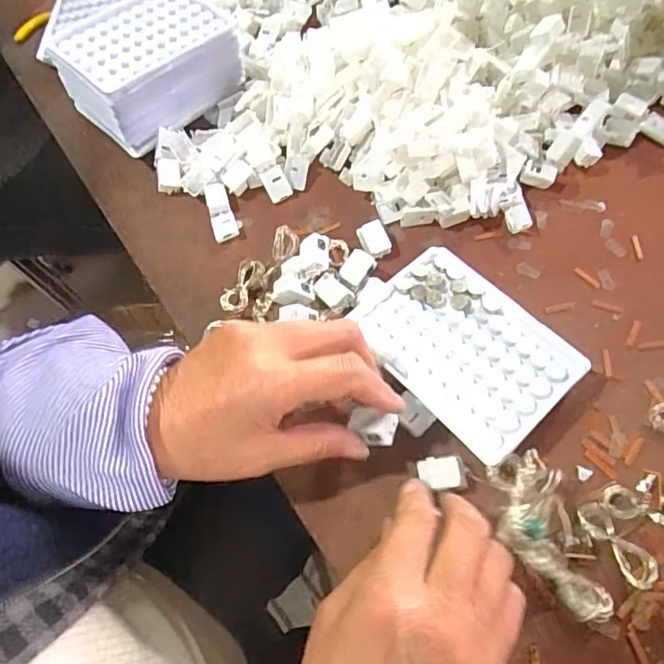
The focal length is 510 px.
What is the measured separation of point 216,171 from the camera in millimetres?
432

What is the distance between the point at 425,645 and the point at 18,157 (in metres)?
0.769

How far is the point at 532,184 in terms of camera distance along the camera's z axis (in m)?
0.434

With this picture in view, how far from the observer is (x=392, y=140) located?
0.401 meters

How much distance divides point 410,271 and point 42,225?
680 millimetres

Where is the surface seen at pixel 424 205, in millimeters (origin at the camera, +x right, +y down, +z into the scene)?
(75, -103, 415)

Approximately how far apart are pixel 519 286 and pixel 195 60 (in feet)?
1.043

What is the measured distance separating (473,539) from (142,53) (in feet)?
1.397

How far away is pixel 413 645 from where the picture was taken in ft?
0.710

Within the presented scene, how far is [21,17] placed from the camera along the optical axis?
1.880 ft

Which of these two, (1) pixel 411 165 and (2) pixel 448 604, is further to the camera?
(1) pixel 411 165

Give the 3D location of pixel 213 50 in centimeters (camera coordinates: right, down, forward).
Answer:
(-9.8, -23.2, 42.2)

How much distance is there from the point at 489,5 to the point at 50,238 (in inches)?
27.78

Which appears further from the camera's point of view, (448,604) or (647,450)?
(647,450)

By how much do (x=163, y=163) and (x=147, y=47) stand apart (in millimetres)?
91

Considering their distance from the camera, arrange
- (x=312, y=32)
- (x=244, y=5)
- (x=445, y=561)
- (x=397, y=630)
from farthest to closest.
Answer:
1. (x=244, y=5)
2. (x=312, y=32)
3. (x=445, y=561)
4. (x=397, y=630)

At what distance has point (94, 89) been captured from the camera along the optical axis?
39.9 cm

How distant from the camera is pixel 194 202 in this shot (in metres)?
0.434

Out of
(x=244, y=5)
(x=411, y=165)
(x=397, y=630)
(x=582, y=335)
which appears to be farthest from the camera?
(x=244, y=5)

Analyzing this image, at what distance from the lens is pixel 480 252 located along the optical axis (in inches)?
16.00

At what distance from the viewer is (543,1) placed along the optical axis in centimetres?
45.8

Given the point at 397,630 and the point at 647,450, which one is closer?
the point at 397,630

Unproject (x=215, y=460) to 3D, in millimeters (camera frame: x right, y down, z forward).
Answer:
(-60, 67, 264)
